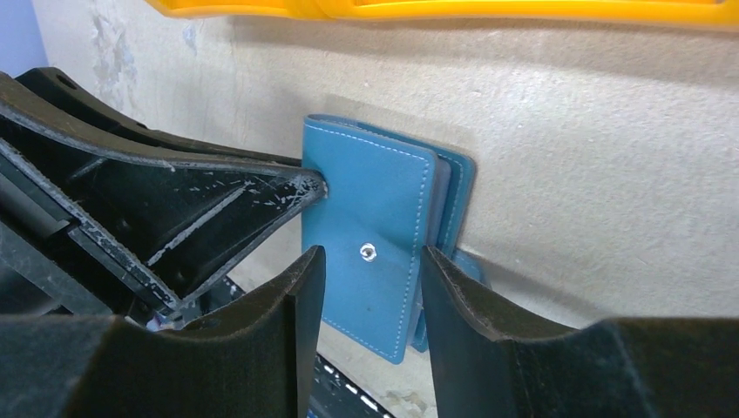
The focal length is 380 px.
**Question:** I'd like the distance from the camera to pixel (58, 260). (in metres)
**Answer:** 0.129 m.

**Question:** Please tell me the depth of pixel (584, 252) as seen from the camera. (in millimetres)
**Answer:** 130 mm.

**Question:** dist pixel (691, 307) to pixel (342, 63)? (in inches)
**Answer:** 6.2 in.

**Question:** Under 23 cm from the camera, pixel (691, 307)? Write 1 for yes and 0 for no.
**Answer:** 1

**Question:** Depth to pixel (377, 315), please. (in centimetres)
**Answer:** 17.6 cm.

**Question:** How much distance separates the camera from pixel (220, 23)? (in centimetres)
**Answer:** 21.7 cm.

